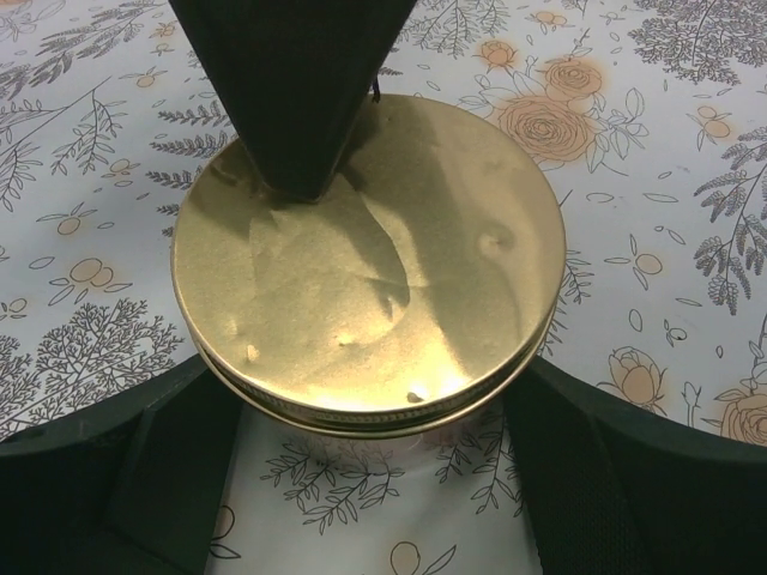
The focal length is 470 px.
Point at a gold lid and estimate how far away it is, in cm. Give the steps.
Position in the image: (376, 310)
Endpoints: (189, 327), (560, 215)
Size in the image = √((560 − 189)² + (327 − 215)²) = 388 px
True size ≈ 7.6 cm
Depth = focal length × true size / size in the image = 470 × 7.6 / 388 = 9.2 cm
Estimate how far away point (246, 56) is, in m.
0.078
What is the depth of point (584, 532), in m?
0.086
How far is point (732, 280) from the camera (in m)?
0.168
